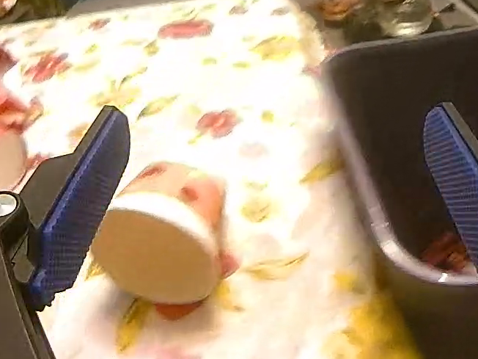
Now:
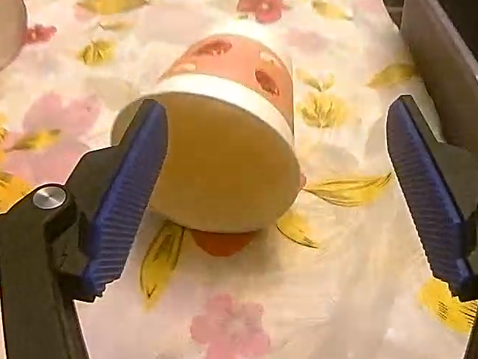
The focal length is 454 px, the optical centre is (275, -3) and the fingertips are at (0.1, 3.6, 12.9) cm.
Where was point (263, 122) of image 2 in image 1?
[184, 226]
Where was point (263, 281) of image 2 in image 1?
[203, 337]
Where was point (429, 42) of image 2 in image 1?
[343, 146]
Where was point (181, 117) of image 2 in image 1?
[128, 225]
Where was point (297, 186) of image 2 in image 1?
[225, 268]
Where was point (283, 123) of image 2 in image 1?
[202, 226]
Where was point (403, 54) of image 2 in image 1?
[331, 153]
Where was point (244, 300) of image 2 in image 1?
[189, 351]
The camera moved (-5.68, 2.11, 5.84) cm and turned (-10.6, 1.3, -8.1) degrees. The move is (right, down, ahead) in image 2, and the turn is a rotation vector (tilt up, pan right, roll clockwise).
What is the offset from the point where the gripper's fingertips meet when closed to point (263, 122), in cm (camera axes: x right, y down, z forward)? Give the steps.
Same point in image 1: (184, 226)
Lens distortion: too large to triangulate
Depth by eye ≈ 14.1 cm
Right of the camera = (x - centre x) · depth / focal length = (263 - 275) · 14.1 / 454 = -0.4 cm
Down from the camera = (y - centre y) · depth / focal length = (122 - (-3)) · 14.1 / 454 = 3.9 cm
From the fingertips = (right, down, depth) - fingertips = (-0.4, 3.9, 14.1) - (0.1, 3.6, 12.9) = (-0.5, 0.3, 1.2) cm
Would the fingertips close on that exact spot? maybe
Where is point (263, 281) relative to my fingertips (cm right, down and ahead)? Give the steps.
Same point in image 1: (203, 337)
Lens distortion: too large to triangulate
Depth by eye ≈ 14.6 cm
Right of the camera ≈ -0.5 cm
Down from the camera ≈ 10.6 cm
From the fingertips = (right, down, depth) - fingertips = (-0.5, 10.6, 14.6) - (0.1, 3.6, 12.9) = (-0.6, 7.0, 1.7) cm
Would the fingertips close on that exact spot? no
